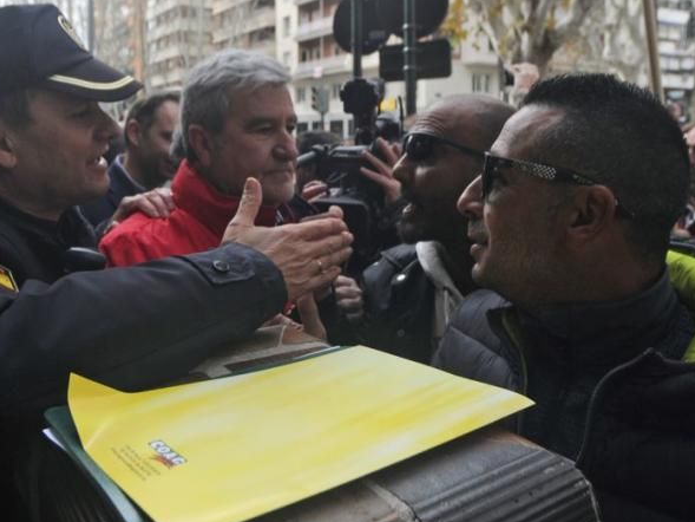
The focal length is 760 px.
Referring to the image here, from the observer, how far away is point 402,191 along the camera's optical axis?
2668mm

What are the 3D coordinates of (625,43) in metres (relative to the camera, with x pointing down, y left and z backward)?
(-7.98, -10.18, -26.47)

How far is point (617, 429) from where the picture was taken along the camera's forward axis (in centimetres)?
128

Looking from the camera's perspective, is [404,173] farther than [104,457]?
Yes

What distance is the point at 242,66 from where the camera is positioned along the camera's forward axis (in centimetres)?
248

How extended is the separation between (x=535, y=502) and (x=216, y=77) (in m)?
2.02

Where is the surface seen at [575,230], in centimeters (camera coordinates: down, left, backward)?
(-6, -45, -146)

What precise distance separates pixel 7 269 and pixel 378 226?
217 centimetres

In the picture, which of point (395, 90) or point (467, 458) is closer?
point (467, 458)

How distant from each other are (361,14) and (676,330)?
14.1ft

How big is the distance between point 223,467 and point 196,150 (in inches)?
74.2

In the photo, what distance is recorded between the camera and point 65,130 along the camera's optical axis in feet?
5.76

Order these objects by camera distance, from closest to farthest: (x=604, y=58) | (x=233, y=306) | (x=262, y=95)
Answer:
1. (x=233, y=306)
2. (x=262, y=95)
3. (x=604, y=58)

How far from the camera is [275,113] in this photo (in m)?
2.44

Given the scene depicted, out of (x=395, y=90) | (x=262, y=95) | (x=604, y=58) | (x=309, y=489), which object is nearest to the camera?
(x=309, y=489)

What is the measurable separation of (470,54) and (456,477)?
4731 cm

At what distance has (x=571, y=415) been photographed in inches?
54.1

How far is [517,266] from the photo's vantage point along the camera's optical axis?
1506mm

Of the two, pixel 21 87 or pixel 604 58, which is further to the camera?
pixel 604 58

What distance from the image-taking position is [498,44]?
16483 millimetres

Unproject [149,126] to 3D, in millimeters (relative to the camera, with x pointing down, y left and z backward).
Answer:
(-797, 1160, -4623)

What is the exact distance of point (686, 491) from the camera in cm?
119

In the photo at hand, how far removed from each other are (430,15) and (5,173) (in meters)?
3.52
